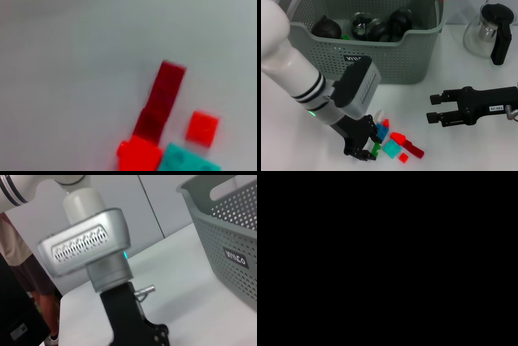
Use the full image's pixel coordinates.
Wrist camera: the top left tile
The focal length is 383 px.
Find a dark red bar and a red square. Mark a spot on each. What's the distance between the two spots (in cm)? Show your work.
Dark red bar: at (163, 97), depth ≈ 22.4 cm
Red square: at (203, 127), depth ≈ 21.7 cm
Gap across the image ≈ 2.7 cm
Depth gap = 22.4 - 21.7 = 0.7 cm
Distance = √(gap across the image² + depth gap²) = √(2.7² + 0.7²) = 2.8 cm
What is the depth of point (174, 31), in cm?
25.5
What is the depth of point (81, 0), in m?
0.269
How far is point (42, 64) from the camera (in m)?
0.245
